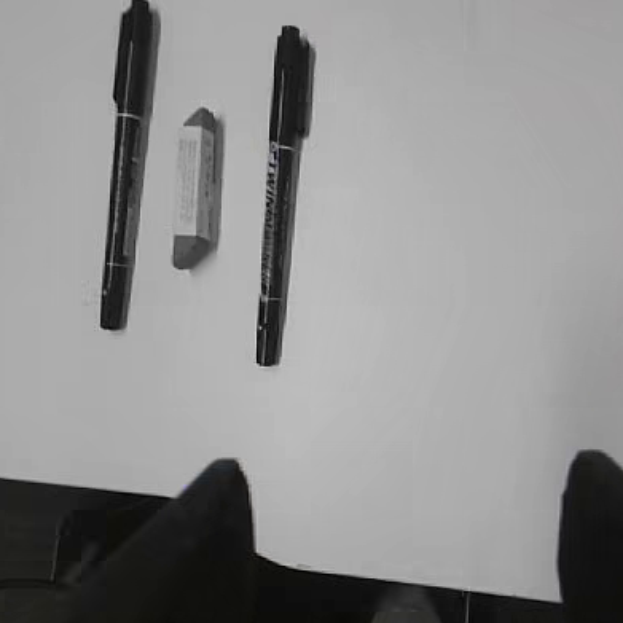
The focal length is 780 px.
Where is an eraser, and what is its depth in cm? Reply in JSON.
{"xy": [198, 191], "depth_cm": 31.5}
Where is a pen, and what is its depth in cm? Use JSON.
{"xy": [120, 274], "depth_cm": 32.9}
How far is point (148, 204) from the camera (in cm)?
33.3
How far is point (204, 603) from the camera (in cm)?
9.6
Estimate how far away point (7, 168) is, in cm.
34.1
